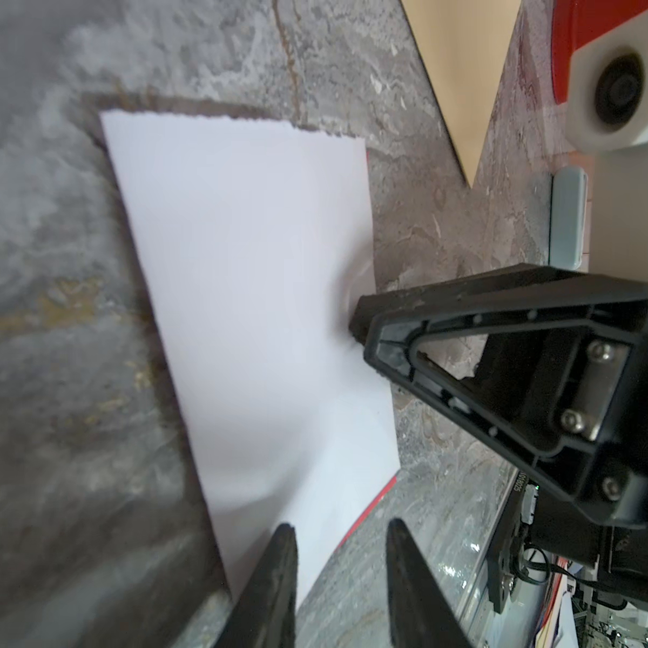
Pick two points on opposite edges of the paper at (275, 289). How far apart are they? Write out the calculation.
Actual size ~ 12.9 cm
Endpoints: (228, 118), (343, 537)
Size in the image = sqrt((343 - 228)**2 + (537 - 118)**2) = 434 px
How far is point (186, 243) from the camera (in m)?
0.078
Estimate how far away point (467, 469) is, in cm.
24.0
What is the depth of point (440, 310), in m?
0.109
